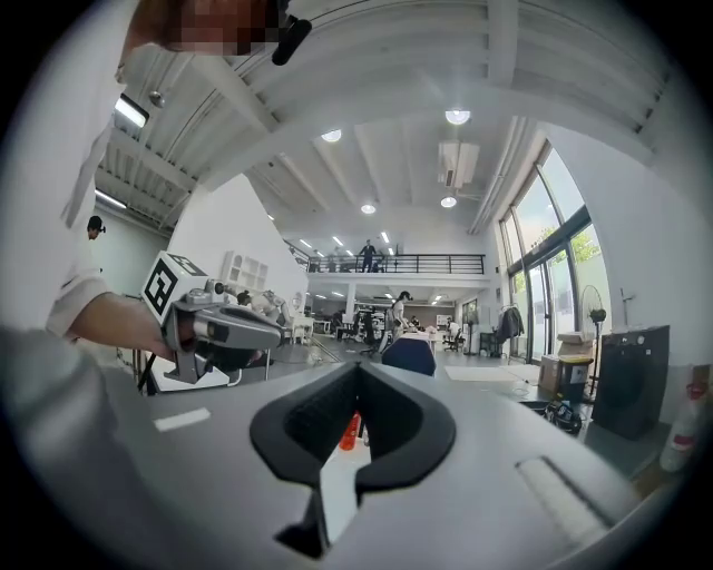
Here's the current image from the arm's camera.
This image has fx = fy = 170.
Input: Is the gap between the camera and pixel (271, 187) smaller than 10 ft? (Y/N)
Output: N
Input: Is the gap between the camera and pixel (348, 200) smaller than 30 ft? (Y/N)
Output: Y
Input: Is the gap between the camera and pixel (237, 185) smaller than 5 ft? (Y/N)
Output: N
Input: Is the gap between the camera and pixel (413, 366) smaller than 6 ft? (Y/N)
Output: Y
Input: Is the gap between the camera and pixel (342, 166) smaller than 8 ft? (Y/N)
Output: N
Input: Is the gap between the camera and pixel (489, 279) smaller than 7 ft? (Y/N)
Output: N
Input: How far away from the viewer does pixel (430, 248) sit? Report lengths in feet. Tell me briefly.
Output: Approximately 21.3 ft.
Input: Straight-line distance, pixel (430, 248) to pixel (237, 185)? Report lengths in feet. Tell me briefly.
Output: Around 21.8 ft.
